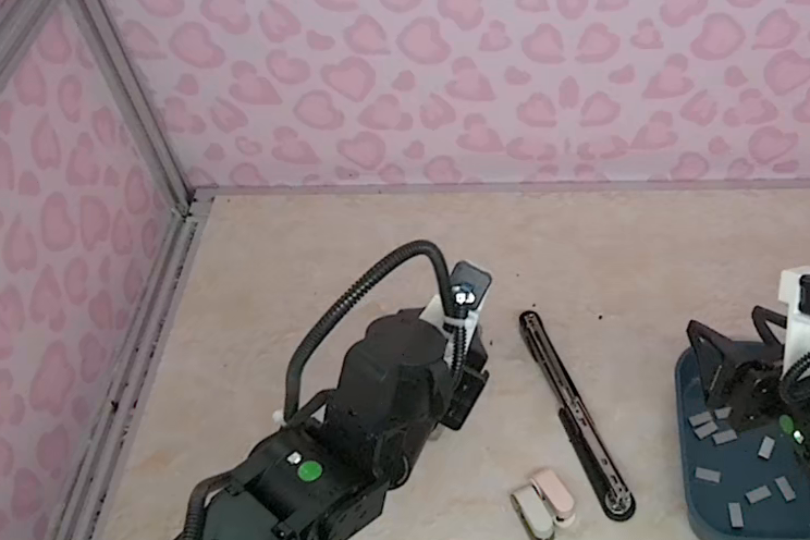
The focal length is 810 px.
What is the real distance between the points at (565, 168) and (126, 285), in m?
0.652
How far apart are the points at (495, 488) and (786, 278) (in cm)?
44.5
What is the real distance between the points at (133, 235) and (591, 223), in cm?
65.7
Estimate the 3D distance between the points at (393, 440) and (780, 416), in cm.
30.9
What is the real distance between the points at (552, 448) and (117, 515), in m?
0.498
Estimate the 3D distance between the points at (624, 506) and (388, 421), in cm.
43.8
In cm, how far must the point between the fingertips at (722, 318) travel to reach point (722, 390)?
9.7
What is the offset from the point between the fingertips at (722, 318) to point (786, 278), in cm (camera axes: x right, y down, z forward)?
2.7, -3.9, -10.2
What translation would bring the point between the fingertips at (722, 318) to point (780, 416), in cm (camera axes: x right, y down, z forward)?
2.4, 7.2, -9.2
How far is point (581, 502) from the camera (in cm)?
92.0
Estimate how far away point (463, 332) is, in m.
0.618
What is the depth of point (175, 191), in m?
1.243
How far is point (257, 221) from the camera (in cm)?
120.8
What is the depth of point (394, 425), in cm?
56.6
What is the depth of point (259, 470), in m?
0.533
